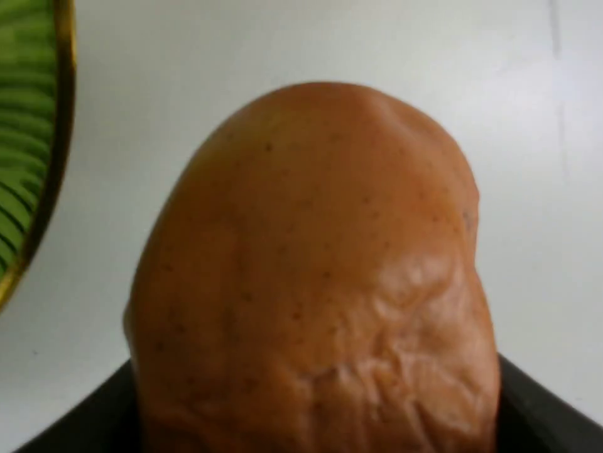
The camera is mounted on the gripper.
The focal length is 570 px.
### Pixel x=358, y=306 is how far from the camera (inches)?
Around 2.9 inches.

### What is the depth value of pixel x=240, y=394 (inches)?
The depth is 2.9 inches.

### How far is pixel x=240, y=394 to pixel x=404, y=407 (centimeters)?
About 2.2 centimeters, straight-line.

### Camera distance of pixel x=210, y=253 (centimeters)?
Pixel x=210, y=253 sits about 7.8 centimeters away.

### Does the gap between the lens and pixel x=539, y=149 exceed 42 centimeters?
Nope.

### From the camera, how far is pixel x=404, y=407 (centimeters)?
I'd estimate 7.6 centimeters.

